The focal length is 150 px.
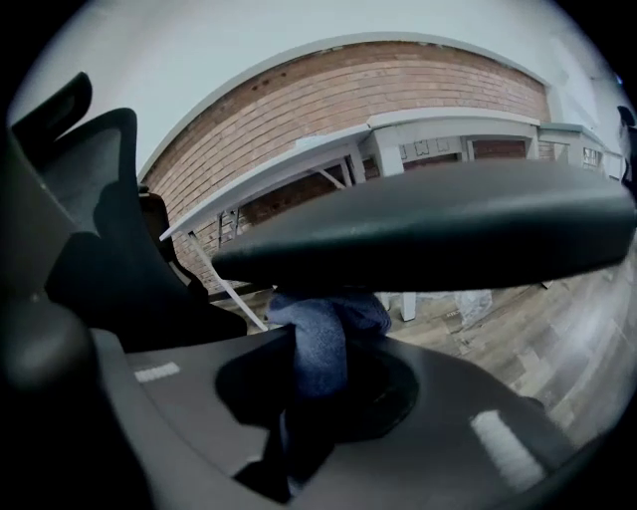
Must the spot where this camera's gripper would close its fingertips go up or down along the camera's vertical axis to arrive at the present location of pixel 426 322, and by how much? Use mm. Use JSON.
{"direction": "down", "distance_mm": 248}

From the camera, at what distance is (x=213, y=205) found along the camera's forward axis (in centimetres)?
40.1

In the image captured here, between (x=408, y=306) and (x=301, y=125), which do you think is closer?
(x=408, y=306)

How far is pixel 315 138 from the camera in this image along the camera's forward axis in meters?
0.42

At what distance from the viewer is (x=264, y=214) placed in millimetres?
961

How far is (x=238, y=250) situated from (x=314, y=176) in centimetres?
89.5

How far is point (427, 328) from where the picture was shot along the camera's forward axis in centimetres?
54.0

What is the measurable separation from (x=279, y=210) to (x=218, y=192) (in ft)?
2.03

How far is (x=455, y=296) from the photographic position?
1.838ft

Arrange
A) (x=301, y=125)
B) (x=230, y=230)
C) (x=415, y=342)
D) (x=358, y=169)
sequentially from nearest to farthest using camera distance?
(x=358, y=169), (x=415, y=342), (x=301, y=125), (x=230, y=230)

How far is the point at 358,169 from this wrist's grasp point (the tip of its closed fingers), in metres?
0.44

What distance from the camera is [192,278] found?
27.34 inches

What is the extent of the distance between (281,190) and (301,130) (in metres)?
0.38

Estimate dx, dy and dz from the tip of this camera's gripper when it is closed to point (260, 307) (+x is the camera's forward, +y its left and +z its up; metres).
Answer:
(0.974, 0.464, -0.349)

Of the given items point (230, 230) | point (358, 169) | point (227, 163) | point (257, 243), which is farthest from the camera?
point (230, 230)

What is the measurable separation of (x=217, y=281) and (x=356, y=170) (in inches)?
58.91

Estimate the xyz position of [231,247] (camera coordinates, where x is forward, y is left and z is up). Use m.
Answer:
(0.091, 0.060, 0.005)

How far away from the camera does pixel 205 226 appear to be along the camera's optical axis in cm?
101.2

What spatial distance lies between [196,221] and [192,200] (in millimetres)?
733

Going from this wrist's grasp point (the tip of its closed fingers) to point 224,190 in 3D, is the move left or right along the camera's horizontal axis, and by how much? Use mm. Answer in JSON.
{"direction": "left", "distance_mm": 248}

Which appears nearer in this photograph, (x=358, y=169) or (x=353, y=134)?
(x=353, y=134)

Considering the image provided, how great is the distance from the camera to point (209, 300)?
1.40m

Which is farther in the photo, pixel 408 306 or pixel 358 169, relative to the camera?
pixel 408 306

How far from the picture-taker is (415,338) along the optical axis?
1.736 ft

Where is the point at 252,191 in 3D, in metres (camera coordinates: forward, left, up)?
(0.425, 0.215, 0.198)

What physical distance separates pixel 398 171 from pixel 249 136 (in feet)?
2.96

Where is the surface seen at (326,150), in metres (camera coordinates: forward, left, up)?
(0.357, -0.015, 0.281)
